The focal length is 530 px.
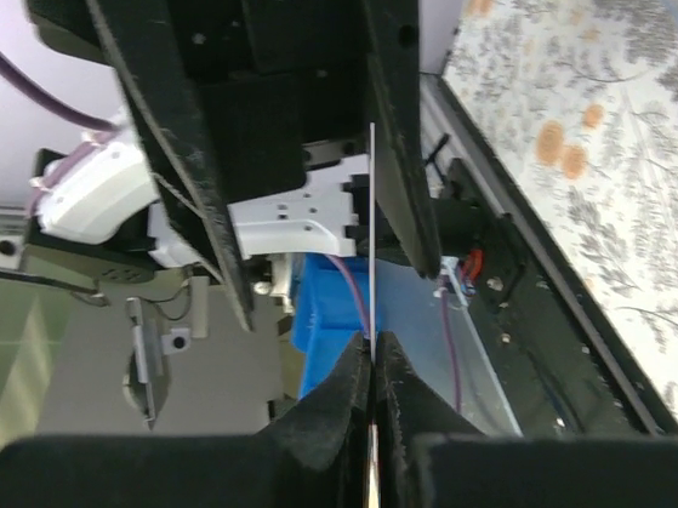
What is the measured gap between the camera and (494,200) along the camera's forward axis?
54.3 centimetres

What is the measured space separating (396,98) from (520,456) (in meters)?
0.16

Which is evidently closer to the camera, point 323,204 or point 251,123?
point 251,123

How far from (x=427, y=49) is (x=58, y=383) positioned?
7.381ft

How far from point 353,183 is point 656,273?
282 millimetres

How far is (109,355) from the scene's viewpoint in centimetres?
250.9

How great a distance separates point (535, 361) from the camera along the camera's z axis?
0.46 meters

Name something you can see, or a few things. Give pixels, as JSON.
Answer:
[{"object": "card", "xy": [371, 229]}]

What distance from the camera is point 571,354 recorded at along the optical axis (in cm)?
41.3

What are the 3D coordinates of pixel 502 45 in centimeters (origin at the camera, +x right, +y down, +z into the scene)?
(17.2, -21.9, 54.4)

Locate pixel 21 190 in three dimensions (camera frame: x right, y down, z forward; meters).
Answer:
(-0.473, -0.093, 0.820)

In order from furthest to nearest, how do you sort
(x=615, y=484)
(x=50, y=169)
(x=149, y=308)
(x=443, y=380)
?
(x=149, y=308), (x=443, y=380), (x=50, y=169), (x=615, y=484)

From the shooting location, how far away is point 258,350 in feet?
8.86

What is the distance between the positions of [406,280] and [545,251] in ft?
1.08

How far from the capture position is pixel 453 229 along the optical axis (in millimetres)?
548

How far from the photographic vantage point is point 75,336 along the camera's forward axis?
8.374 ft

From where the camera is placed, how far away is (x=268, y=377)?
259.8 centimetres

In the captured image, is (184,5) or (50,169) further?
(50,169)
